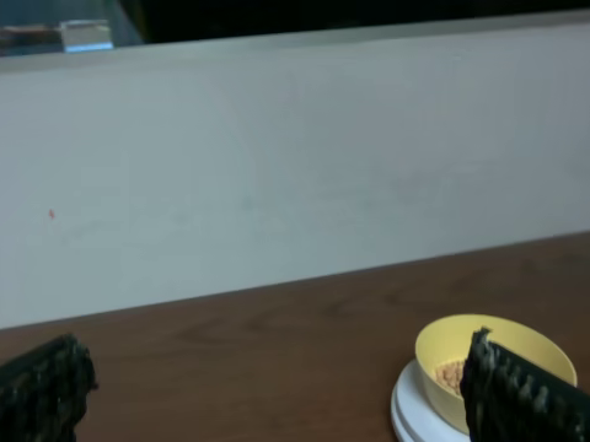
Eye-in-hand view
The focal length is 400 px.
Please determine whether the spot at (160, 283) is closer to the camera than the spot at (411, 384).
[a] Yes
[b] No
[b]
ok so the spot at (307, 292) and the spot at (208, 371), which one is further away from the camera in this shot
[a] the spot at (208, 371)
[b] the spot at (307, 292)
[b]
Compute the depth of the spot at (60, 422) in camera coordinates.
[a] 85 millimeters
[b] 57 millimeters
[a]
